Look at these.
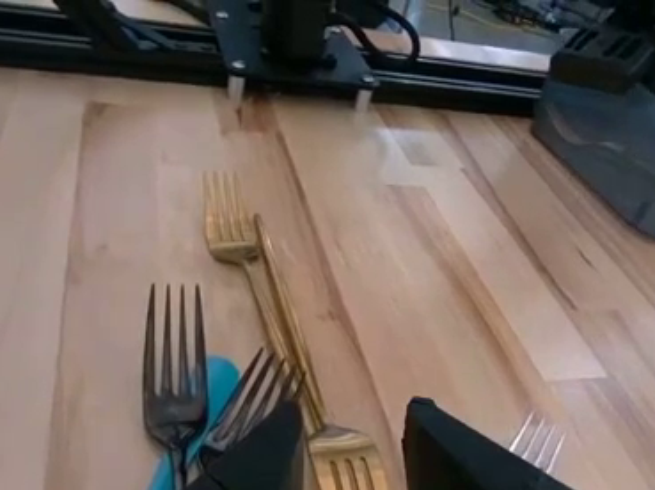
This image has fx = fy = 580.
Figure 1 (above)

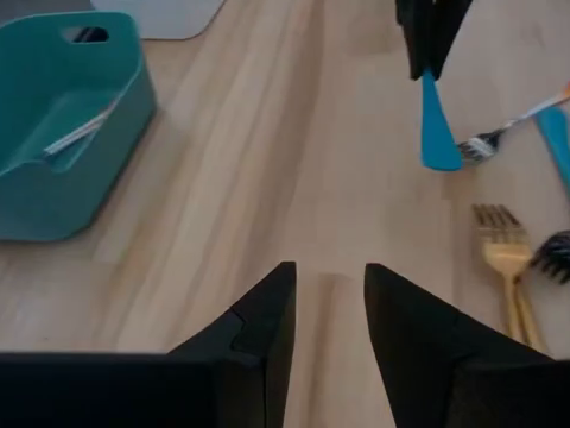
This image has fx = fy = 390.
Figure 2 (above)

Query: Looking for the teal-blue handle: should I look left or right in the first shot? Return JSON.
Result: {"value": "left"}
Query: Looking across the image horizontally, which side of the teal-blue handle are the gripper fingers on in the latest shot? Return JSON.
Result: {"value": "left"}
